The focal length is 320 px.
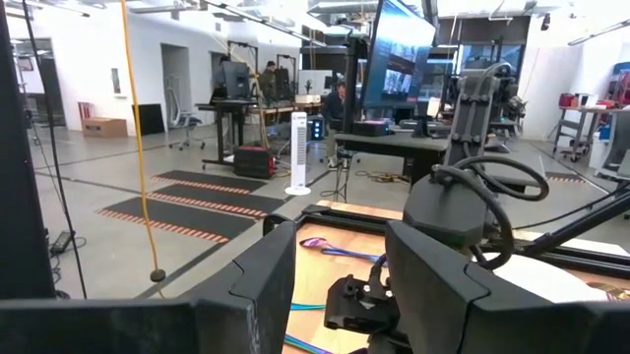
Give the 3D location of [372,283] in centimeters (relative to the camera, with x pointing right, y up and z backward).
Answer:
(4.5, -8.5, -26.2)

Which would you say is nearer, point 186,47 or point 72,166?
point 72,166

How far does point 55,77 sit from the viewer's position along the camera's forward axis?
5768mm

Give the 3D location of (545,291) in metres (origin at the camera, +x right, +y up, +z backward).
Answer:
(0.392, -0.191, -0.542)

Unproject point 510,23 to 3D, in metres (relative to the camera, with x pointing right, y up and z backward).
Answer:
(3.105, 2.534, -5.083)

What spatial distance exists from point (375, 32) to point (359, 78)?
0.747ft

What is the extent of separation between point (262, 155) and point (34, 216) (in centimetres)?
291.6

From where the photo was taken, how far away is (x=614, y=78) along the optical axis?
476.9 cm

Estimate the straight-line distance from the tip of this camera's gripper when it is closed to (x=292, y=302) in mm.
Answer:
436

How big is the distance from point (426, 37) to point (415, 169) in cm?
81.7

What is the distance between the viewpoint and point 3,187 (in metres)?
1.179

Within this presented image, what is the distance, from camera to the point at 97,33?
5599 millimetres

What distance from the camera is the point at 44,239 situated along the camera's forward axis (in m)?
1.320

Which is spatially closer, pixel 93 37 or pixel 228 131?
pixel 228 131

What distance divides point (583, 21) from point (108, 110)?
8163mm

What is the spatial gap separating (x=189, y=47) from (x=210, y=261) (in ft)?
16.797

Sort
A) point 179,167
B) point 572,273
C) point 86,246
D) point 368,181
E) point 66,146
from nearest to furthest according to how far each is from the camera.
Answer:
point 572,273
point 86,246
point 368,181
point 179,167
point 66,146

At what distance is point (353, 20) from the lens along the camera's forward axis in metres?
5.466

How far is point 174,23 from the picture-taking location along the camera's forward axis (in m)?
5.828

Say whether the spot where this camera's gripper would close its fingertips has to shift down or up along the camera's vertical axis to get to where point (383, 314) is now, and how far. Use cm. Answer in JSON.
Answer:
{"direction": "down", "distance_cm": 8.8}

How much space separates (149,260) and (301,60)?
4633 millimetres

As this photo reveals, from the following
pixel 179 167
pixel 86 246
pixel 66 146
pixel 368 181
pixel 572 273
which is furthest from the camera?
pixel 66 146

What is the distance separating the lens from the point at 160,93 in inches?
240.69

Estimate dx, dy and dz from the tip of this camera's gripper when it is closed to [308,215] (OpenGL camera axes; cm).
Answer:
(-3.3, -7.2, -70.7)

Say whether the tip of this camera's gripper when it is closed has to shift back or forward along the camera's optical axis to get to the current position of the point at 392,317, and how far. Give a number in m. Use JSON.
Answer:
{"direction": "forward", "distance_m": 0.144}

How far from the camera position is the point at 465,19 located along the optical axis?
16.798ft

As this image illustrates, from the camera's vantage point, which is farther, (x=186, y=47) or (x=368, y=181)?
(x=186, y=47)
